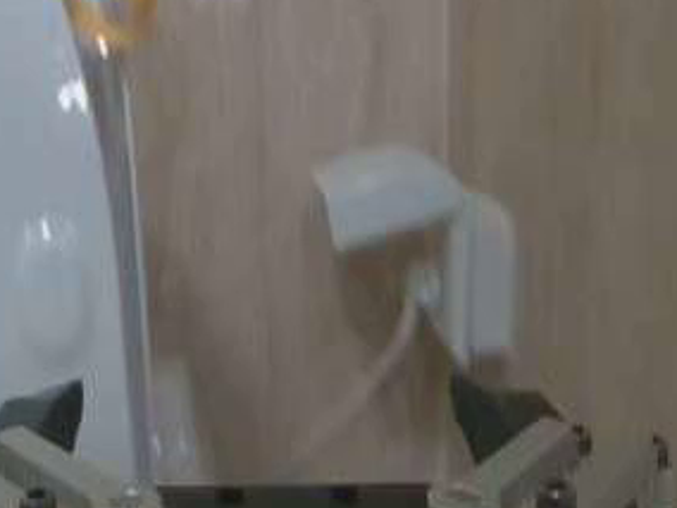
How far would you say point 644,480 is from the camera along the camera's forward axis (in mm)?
172

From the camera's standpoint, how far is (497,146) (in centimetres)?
68.2

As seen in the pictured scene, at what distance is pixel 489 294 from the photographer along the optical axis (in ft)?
2.151

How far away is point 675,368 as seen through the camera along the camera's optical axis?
476 millimetres

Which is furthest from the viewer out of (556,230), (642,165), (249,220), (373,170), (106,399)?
(249,220)

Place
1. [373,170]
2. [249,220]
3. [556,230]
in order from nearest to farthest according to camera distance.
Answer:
[556,230]
[373,170]
[249,220]

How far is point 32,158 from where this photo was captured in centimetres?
35.9

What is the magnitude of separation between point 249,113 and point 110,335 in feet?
1.299

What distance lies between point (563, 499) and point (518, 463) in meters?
0.014

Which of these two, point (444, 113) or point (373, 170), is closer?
point (373, 170)

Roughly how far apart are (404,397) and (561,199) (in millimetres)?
266

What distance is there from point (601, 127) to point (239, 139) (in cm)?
33.7

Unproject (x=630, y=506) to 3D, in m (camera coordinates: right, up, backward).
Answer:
(0.058, -0.038, -0.169)

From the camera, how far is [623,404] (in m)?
0.528

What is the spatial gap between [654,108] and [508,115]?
0.185 metres

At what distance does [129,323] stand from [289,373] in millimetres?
411

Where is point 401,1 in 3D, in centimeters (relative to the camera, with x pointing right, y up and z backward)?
(6.0, 18.4, -75.7)

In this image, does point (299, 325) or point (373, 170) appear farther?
point (299, 325)

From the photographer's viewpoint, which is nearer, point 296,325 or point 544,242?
point 544,242

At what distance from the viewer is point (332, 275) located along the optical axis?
2.533 ft

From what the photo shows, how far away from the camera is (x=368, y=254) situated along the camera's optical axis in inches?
30.53

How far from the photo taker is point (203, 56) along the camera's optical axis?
2.364 feet

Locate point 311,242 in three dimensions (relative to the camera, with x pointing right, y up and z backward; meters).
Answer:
(-0.029, 0.009, -0.764)
